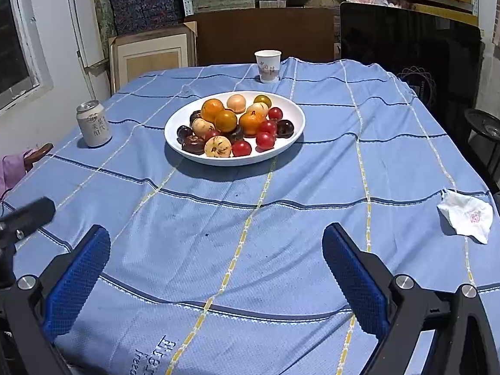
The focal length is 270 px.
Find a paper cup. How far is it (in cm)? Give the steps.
Pixel: (268, 66)
Endpoints: (267, 49), (267, 83)
Size in pixels = 83 - 49 = 34 px
Actual size: about 9.4 cm
Distance from the camera = focal length * actual size / size in pixels = 270 * 9.4 / 34 = 74.6 cm
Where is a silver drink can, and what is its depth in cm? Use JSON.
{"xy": [93, 124], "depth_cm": 51.2}
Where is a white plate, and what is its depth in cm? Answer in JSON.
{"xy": [291, 110], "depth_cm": 50.0}
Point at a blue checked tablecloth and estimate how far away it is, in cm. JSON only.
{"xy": [237, 225], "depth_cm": 32.3}
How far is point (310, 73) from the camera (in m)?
0.748
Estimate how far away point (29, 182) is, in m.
0.448
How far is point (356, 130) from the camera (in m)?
0.439
